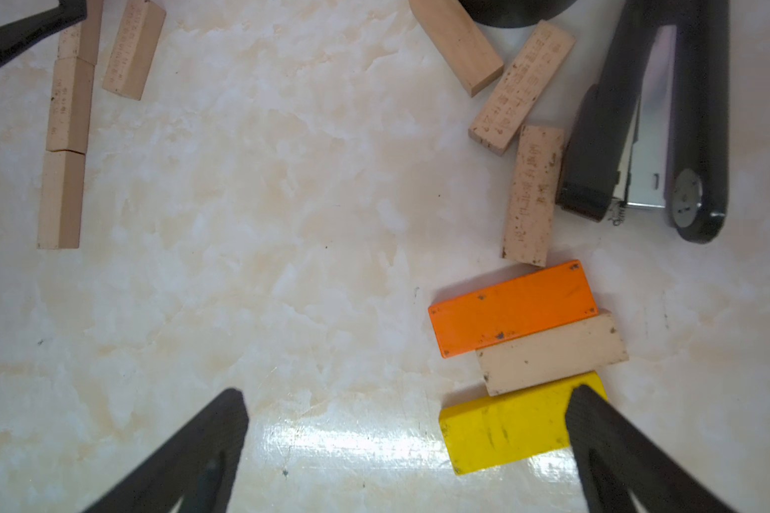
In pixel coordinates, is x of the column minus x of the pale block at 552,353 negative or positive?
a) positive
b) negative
b)
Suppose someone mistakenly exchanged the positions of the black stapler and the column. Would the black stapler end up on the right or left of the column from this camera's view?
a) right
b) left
b)
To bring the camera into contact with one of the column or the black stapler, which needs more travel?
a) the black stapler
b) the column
b)
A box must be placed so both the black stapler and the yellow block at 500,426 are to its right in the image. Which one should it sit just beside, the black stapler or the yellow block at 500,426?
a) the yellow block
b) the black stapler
a)
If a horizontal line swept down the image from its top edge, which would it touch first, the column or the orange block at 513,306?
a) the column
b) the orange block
a)
